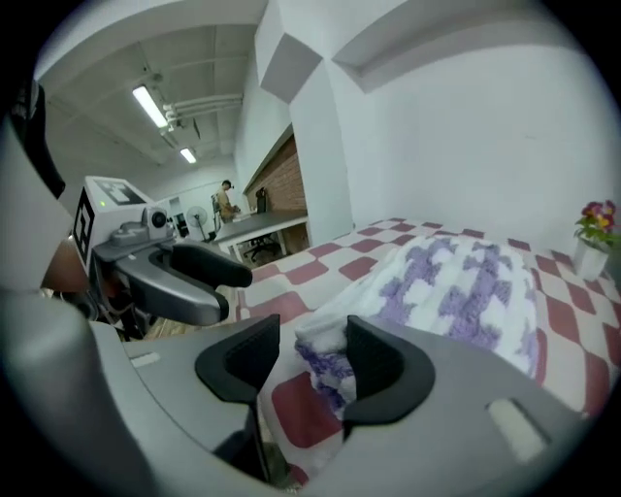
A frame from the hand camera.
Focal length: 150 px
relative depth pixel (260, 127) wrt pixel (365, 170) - 0.849m
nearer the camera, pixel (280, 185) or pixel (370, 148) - pixel (370, 148)
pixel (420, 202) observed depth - 0.468m
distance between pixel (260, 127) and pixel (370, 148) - 1.564m
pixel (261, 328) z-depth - 0.083m
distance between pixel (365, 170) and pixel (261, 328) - 0.625m
